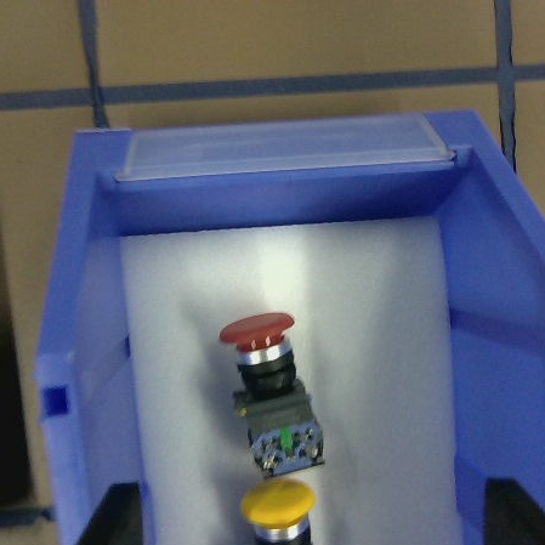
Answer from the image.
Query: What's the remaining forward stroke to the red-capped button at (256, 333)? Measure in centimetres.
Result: 10.8
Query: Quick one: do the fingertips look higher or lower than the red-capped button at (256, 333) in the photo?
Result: lower
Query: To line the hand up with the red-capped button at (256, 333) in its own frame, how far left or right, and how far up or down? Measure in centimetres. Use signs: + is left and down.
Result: +1.8, -2.8
